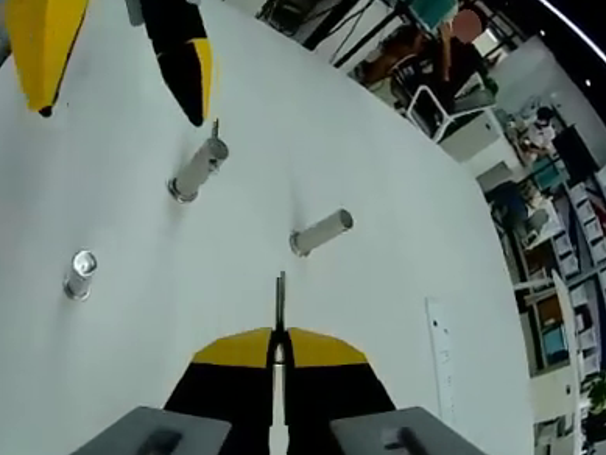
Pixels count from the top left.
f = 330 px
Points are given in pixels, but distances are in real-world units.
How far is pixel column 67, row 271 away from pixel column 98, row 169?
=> 0.086 metres
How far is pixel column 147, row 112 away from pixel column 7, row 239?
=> 0.172 metres
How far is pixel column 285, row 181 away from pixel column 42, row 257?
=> 0.252 metres
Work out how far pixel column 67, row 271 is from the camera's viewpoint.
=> 0.174 metres
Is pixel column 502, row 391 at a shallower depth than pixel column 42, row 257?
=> no
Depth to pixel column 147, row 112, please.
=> 0.264 metres
